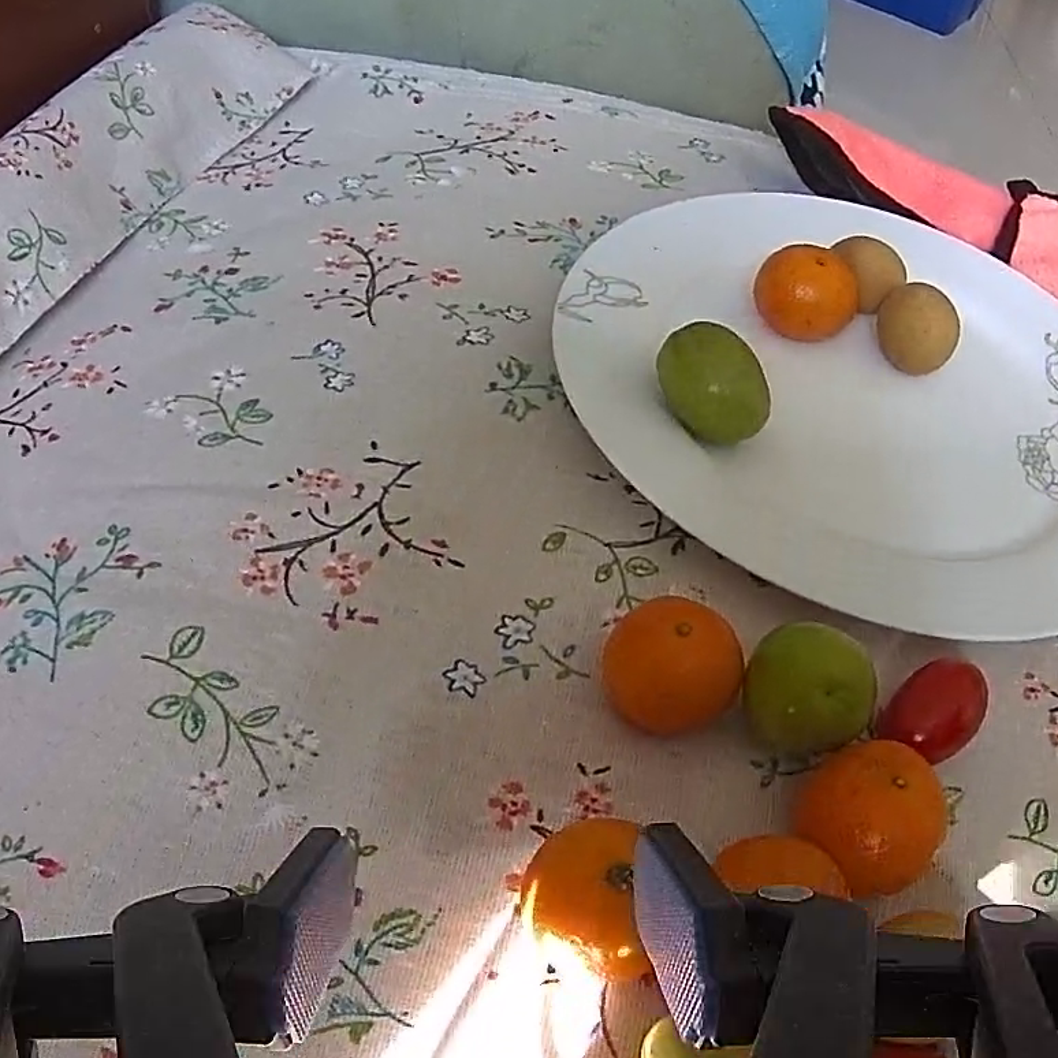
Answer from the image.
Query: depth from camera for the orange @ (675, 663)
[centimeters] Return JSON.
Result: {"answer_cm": 21.2}
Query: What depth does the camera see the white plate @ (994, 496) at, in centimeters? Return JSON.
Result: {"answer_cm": 27.6}
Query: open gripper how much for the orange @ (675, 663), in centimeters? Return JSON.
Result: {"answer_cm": 3.1}
